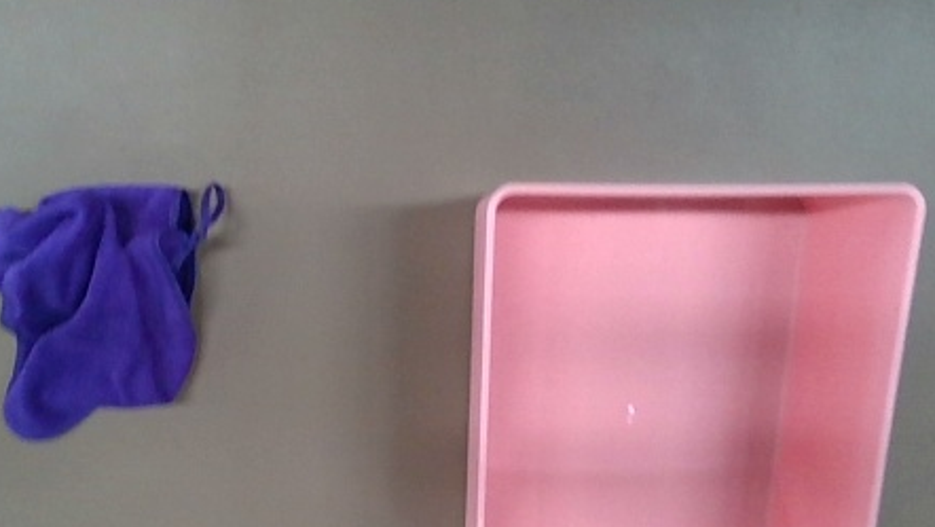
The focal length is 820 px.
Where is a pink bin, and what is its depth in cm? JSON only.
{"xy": [688, 346], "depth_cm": 56.1}
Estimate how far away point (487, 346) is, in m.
0.48
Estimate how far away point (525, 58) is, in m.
0.52
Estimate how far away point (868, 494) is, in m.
0.49
